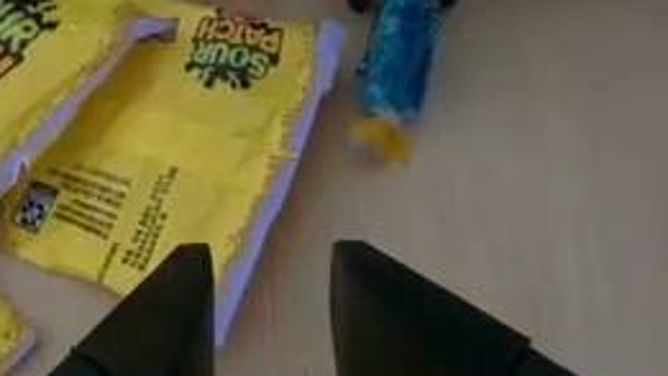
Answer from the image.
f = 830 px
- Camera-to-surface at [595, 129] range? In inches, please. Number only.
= 7.8
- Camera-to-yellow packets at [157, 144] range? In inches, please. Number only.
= 7.6
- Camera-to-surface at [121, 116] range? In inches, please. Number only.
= 7.8
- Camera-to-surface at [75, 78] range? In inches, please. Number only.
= 7.8
